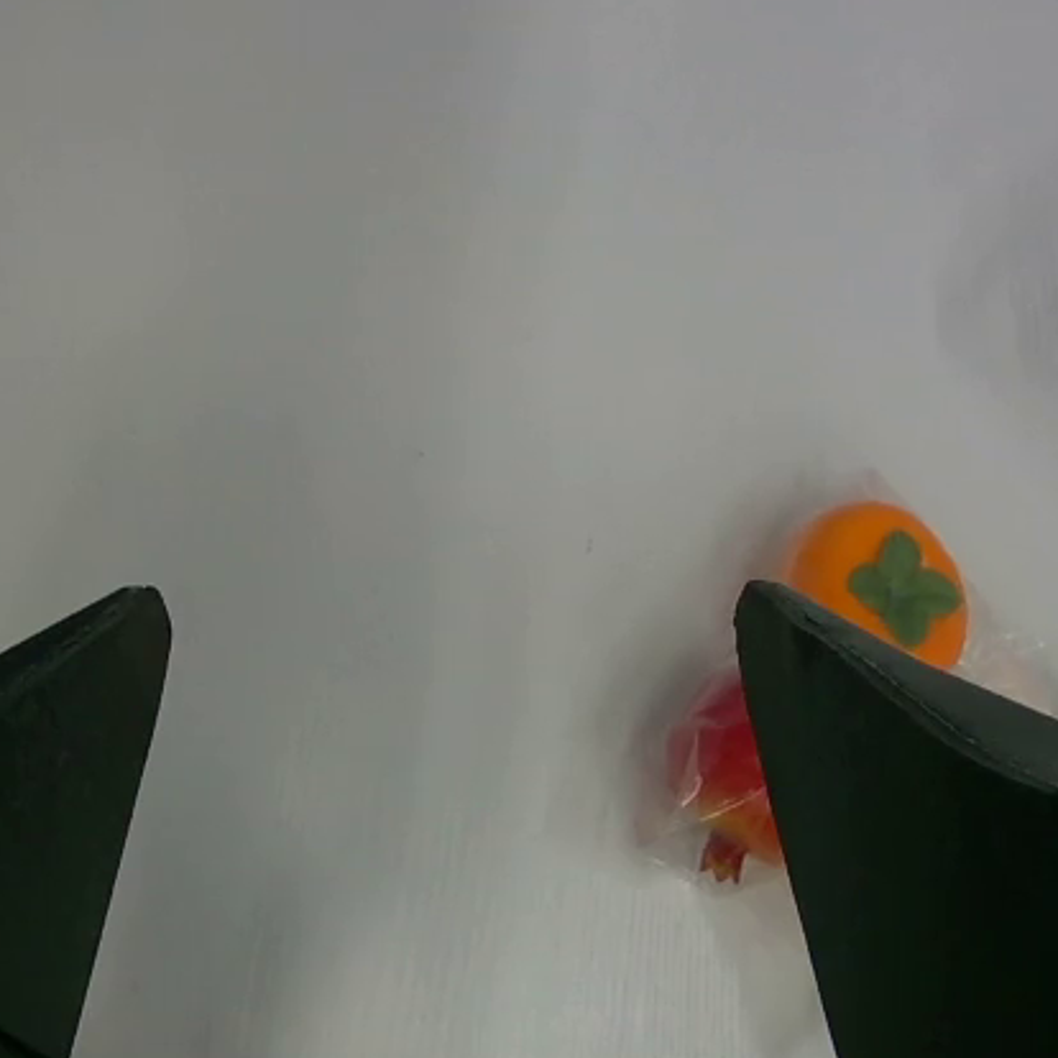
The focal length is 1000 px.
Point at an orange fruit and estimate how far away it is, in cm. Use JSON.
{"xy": [870, 563], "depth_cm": 41.0}
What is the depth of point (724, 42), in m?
0.567
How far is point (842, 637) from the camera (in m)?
0.116
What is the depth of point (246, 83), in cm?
49.8
